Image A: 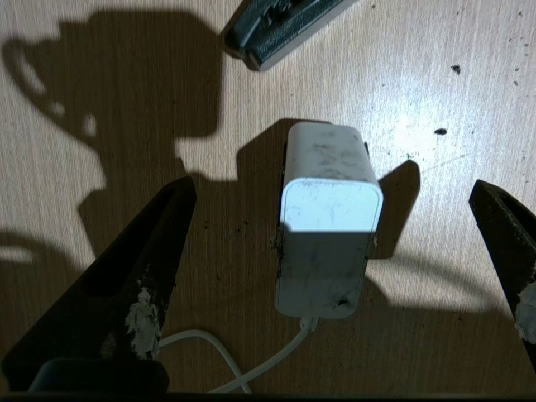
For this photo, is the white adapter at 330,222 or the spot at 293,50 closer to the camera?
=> white adapter at 330,222
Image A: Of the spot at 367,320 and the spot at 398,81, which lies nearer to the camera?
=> spot at 398,81
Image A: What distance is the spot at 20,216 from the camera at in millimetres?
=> 173
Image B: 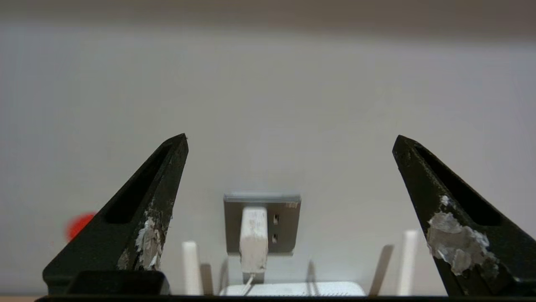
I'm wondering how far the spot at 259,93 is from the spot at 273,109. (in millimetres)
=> 24
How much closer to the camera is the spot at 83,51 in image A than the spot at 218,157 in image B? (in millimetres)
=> 182
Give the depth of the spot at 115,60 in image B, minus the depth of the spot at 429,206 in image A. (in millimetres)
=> 122
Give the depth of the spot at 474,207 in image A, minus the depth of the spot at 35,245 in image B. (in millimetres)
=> -263
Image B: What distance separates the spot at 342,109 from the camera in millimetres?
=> 317
